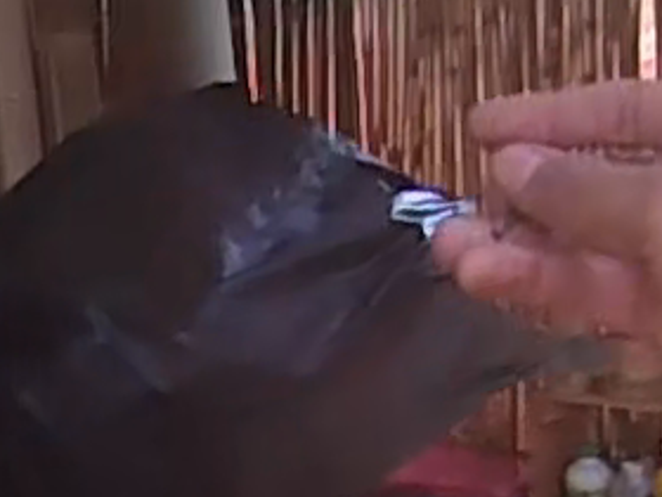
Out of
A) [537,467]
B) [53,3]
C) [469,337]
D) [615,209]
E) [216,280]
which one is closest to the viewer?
[615,209]

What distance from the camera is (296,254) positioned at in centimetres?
63.3

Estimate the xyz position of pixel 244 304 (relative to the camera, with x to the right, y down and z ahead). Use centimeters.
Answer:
(-3.8, 2.4, 62.0)

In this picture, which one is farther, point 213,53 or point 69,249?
point 213,53

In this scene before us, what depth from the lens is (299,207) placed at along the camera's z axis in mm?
662

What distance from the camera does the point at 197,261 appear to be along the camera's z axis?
0.634 meters

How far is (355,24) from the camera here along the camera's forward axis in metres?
2.898

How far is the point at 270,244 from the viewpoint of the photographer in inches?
25.13

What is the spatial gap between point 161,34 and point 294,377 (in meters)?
0.363

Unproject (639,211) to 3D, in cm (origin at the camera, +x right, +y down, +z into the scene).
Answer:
(7.5, -0.9, 35.2)

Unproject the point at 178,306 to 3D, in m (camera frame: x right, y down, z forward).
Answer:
(-0.066, 0.025, 0.614)

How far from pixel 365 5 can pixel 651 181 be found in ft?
8.410

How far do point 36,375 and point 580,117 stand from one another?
1.021 ft

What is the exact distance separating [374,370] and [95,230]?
0.491ft

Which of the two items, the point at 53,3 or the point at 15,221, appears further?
the point at 53,3

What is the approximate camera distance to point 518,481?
8.618ft

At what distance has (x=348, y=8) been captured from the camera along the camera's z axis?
290.1cm

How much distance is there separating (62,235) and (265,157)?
10.6 centimetres

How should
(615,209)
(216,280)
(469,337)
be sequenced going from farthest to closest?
1. (469,337)
2. (216,280)
3. (615,209)

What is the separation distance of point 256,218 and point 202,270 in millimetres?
40

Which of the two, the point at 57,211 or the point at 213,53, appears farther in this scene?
the point at 213,53

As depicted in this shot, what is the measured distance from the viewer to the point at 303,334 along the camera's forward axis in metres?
0.640

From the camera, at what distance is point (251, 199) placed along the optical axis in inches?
26.00
